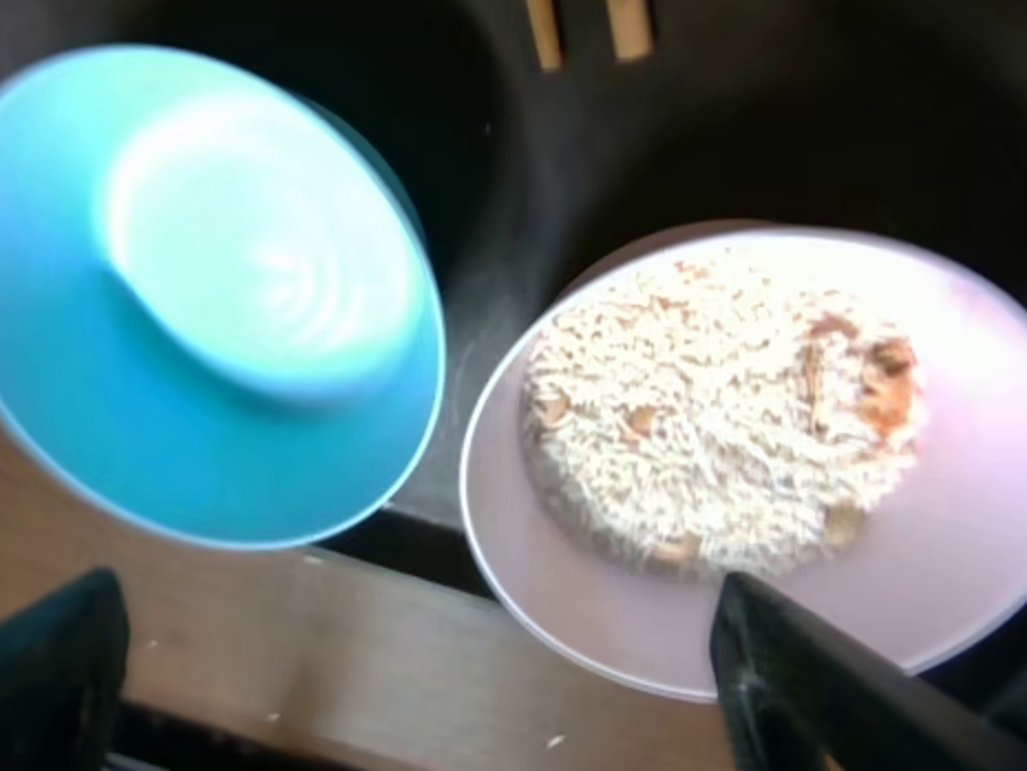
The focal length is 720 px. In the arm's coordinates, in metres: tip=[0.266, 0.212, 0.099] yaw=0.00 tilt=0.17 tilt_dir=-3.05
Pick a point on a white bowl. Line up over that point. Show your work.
White bowl: at (950, 562)
Spot straight below the gripper: (481, 329)
Error right in the picture ~ 0.110 m
Error up in the picture ~ -0.035 m
Picture right, in the arm's axes = (cos(yaw), sin(yaw)) = (cos(0.00), sin(0.00)) = (1.000, 0.000)
Picture up, in the arm's axes = (-sin(yaw), cos(yaw)) = (0.000, 1.000)
Move = error right * picture right + error up * picture up = 0.110 * (1.000, 0.000) + (-0.035) * (0.000, 1.000) = (0.110, -0.035) m
Goal = tip + move = (0.266, 0.212) + (0.110, -0.035) = (0.376, 0.177) m
Length of the move = sqrt(0.110**2 + (-0.035)**2) = 0.115 m
Lined up before moving (within 0.02 m)? 0.115 >= 0.02, so no
